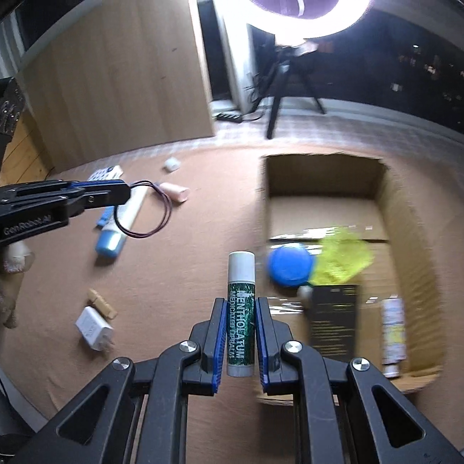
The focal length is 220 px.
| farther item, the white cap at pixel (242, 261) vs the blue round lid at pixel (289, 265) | blue round lid |
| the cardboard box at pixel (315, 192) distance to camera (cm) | 26.7 |
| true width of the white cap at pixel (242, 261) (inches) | 0.5 |
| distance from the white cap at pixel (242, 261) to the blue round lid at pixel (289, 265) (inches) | 4.0 |
